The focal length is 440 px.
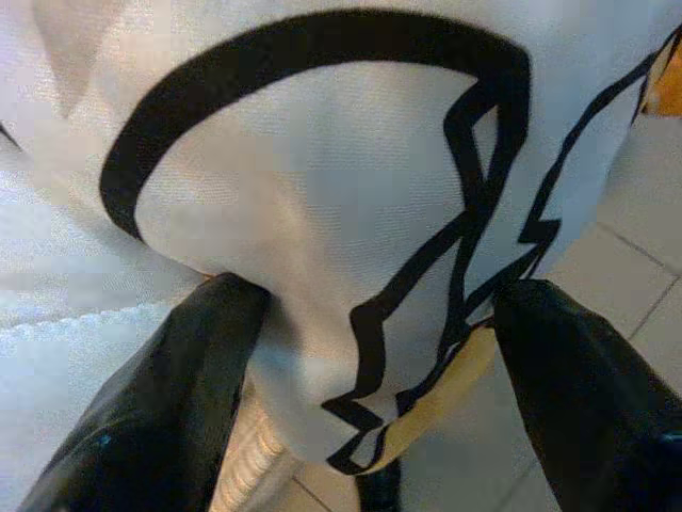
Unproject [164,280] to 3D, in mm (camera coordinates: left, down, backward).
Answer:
(42, 6, -101)

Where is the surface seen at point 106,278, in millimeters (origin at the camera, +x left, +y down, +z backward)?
(54, 5, -98)

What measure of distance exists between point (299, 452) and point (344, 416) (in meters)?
0.025

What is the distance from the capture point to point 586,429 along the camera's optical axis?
66mm

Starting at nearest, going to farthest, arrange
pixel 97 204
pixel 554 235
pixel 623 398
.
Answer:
pixel 623 398 → pixel 97 204 → pixel 554 235

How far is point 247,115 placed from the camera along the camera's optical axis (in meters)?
0.061

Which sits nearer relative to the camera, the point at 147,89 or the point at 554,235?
the point at 147,89

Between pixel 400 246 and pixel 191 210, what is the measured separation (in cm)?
3.7

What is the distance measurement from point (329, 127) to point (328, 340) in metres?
0.046

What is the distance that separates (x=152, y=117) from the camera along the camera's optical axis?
64mm

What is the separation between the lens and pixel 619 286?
57.4 centimetres

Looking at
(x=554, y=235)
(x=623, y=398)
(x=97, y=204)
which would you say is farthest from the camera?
(x=554, y=235)

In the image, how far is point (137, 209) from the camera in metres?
0.078

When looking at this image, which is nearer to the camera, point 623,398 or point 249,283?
point 623,398

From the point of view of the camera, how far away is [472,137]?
68 millimetres

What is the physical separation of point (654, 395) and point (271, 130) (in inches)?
2.59

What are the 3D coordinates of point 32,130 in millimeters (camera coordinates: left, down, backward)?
(53, -21, -73)

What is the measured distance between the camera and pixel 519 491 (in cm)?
56.8

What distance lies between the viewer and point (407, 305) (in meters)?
0.084

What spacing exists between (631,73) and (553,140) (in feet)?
0.075

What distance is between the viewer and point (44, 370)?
9.9 cm

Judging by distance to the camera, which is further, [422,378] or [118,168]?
[422,378]

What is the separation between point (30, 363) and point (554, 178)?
0.397 feet
